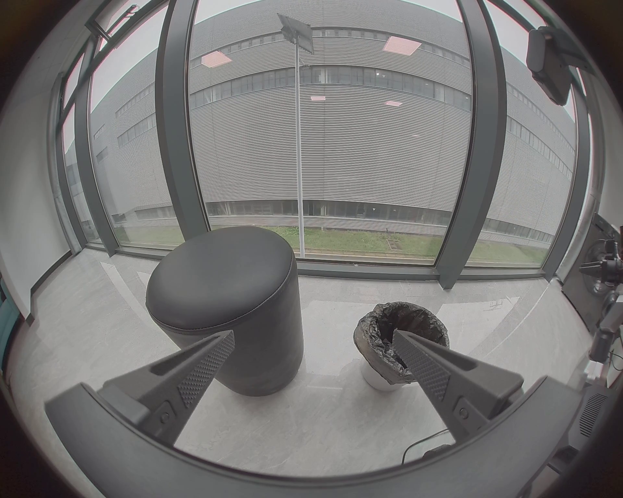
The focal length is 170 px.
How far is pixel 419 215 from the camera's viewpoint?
30.36 inches

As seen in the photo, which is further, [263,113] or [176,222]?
[176,222]

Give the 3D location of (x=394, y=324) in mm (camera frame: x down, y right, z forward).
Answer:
(236, 263, 485)

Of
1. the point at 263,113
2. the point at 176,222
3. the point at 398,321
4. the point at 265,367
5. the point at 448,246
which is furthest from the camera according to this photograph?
the point at 176,222

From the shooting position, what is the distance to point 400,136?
59.7 cm

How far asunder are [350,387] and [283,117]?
1.08 meters

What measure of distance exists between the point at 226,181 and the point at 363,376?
3.477 ft

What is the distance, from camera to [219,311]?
22.5cm

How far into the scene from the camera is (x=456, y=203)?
0.69 m

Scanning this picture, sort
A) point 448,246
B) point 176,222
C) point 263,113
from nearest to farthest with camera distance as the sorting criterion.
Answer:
point 263,113 → point 448,246 → point 176,222

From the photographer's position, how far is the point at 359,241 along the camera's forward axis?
0.89 metres

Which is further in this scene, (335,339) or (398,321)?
(335,339)

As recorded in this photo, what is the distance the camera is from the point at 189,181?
0.73 metres

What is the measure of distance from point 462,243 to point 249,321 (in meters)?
0.96

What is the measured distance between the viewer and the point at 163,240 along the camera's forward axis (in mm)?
1043

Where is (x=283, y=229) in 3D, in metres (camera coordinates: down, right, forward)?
(-0.115, -0.161, 0.905)

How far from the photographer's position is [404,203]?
75.2 centimetres

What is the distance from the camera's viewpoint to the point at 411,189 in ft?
2.33

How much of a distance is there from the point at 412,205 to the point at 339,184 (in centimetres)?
37.9

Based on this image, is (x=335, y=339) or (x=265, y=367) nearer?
(x=265, y=367)

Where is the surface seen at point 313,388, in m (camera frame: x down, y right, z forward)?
(0.452, 0.003, 0.461)

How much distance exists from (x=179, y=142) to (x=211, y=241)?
682mm

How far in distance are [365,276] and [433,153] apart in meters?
0.71
